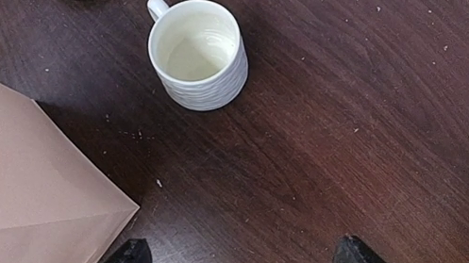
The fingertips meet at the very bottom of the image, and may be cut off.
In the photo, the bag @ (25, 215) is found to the left of the gripper.
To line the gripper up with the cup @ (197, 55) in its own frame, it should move 5 centimetres left and 3 centimetres down.
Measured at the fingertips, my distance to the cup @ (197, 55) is 30 centimetres.
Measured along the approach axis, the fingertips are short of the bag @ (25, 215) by 4 centimetres.
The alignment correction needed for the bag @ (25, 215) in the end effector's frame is 13 centimetres left and 4 centimetres down.
